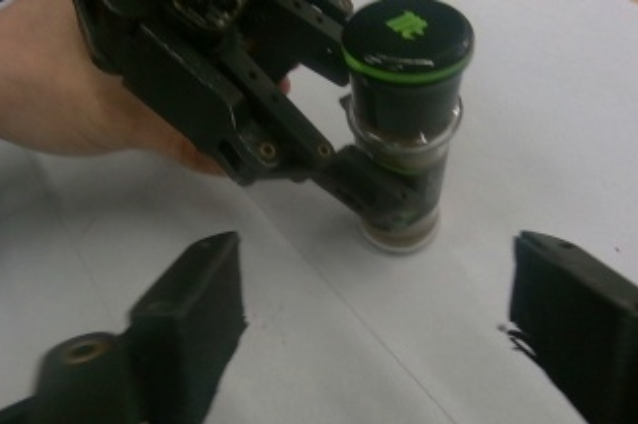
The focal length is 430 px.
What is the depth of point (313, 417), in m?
0.175
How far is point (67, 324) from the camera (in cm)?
20.5
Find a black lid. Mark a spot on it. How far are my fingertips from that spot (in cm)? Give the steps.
Where the fingertips would meet: pixel (372, 260), depth ~ 11.2 cm
Black lid: pixel (407, 36), depth ~ 12.8 cm
Ahead = object depth - fingertip depth = 12.8 - 11.2 = 1.6 cm
Right of the fingertips ~ 1.2 cm
Down from the fingertips ~ -6.6 cm
Distance = sqrt(ahead**2 + right**2 + down**2) = sqrt(1.6**2 + 1.2**2 + (-6.6)**2) = 6.9 cm
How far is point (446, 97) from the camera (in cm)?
13.2
